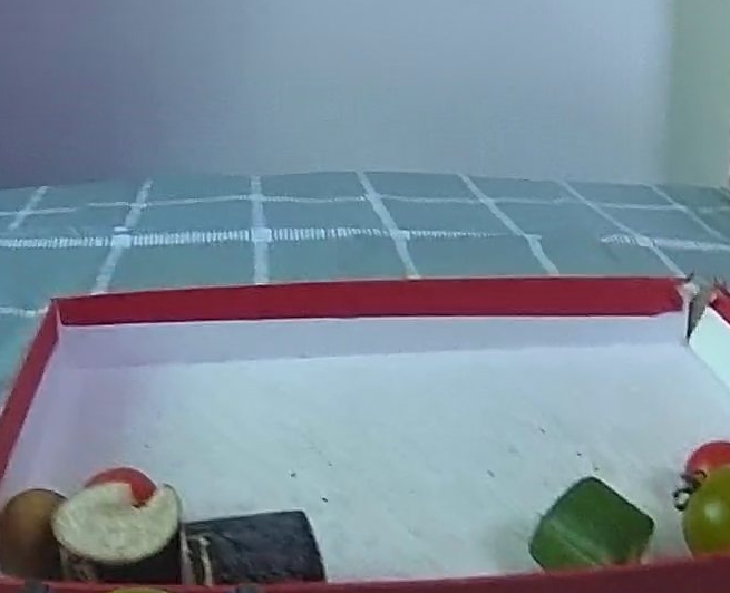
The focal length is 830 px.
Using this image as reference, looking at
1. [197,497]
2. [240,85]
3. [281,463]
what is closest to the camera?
[197,497]

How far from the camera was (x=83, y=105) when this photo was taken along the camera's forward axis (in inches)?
48.82

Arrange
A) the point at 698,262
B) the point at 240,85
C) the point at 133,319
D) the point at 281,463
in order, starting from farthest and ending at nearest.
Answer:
the point at 240,85 > the point at 698,262 > the point at 133,319 > the point at 281,463

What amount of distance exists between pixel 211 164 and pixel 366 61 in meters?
0.287

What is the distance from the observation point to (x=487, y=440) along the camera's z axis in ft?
1.050

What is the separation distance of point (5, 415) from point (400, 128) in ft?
3.273

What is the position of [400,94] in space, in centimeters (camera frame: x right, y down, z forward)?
(6.0, -29.1, 118.4)

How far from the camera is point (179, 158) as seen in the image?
1255 mm

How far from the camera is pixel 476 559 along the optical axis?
255 mm

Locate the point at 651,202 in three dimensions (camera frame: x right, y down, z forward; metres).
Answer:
(0.249, -0.084, 0.685)

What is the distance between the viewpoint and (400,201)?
25.18 inches

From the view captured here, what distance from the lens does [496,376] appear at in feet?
1.198

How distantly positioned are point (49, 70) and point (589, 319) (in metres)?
1.084

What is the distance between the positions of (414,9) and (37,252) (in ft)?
2.599

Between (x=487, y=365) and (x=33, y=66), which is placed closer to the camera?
(x=487, y=365)

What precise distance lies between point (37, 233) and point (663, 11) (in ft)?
3.054

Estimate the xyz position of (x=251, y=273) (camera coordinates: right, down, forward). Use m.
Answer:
(-0.065, -0.013, 0.479)

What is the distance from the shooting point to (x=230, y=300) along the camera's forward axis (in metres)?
0.366

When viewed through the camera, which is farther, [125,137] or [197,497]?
[125,137]

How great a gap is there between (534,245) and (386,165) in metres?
0.699

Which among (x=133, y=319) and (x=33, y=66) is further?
(x=33, y=66)

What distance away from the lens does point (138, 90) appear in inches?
48.15

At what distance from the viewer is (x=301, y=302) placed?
0.372 metres
